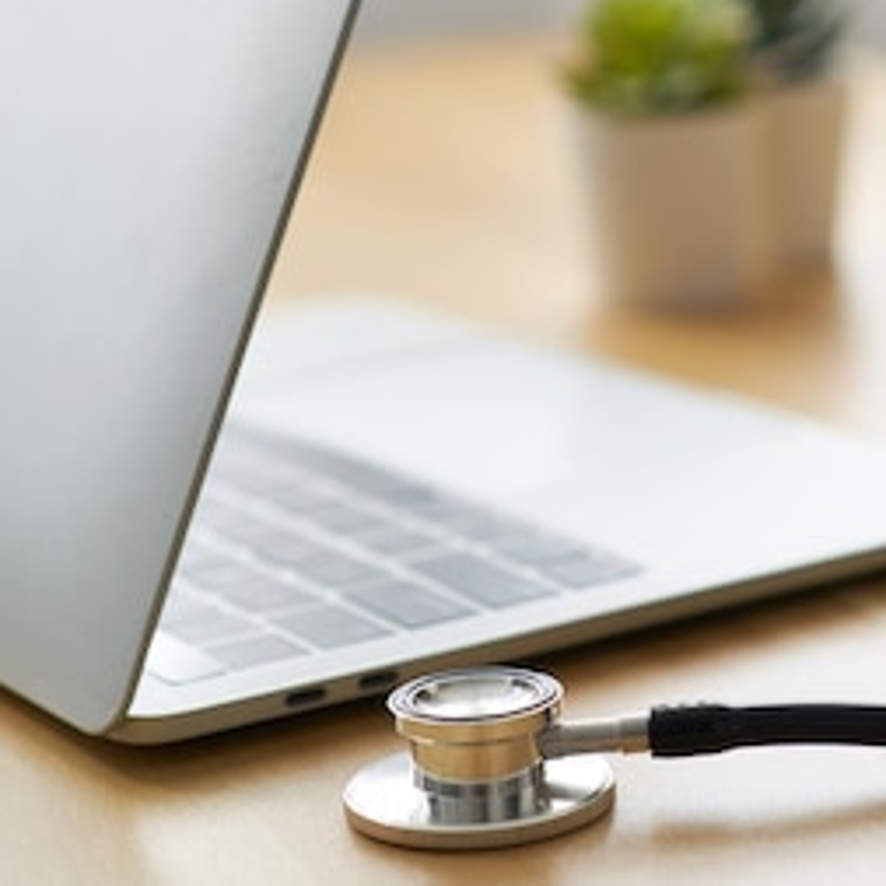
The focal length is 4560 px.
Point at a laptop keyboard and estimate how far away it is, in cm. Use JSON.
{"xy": [344, 558], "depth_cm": 100.4}
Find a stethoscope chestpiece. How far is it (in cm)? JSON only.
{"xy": [478, 765], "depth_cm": 88.2}
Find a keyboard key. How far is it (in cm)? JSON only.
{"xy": [481, 579], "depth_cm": 99.1}
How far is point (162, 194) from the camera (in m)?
0.945
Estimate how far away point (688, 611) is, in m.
0.987
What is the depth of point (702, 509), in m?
1.043
